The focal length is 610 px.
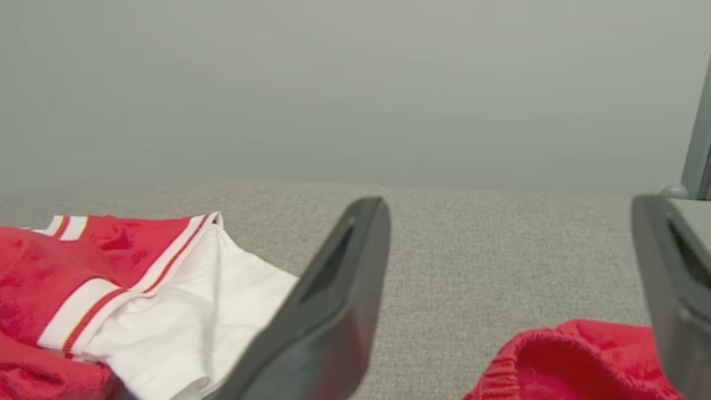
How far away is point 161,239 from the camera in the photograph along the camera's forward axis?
0.402 metres

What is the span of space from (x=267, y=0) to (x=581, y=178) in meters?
0.417

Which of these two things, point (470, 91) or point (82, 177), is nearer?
point (470, 91)

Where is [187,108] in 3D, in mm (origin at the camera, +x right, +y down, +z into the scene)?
(-185, -106, 764)

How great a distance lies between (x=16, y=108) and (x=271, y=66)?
0.969 feet

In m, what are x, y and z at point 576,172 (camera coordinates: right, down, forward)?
(0.268, -0.031, 0.729)

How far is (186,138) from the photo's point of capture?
30.84 inches

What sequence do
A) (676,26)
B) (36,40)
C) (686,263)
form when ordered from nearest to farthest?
(686,263), (676,26), (36,40)

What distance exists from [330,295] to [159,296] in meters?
0.232

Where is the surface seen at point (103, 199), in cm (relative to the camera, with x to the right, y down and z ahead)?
(-17.0, -0.3, 49.0)

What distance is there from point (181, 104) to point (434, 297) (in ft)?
1.668

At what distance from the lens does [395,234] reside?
406 millimetres

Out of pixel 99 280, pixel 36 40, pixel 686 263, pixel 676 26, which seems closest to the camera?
pixel 686 263

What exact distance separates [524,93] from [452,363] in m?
0.462

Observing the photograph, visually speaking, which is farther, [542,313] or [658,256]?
[542,313]

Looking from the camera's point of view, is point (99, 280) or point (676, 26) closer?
point (99, 280)

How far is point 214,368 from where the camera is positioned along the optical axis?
302 millimetres

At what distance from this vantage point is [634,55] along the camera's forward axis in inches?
25.26

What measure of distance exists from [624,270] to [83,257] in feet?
0.936

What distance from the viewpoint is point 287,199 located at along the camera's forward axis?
0.469 m

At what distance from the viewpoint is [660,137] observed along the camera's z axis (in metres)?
0.689

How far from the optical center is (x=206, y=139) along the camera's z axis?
78.1 cm

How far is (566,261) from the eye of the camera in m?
0.364
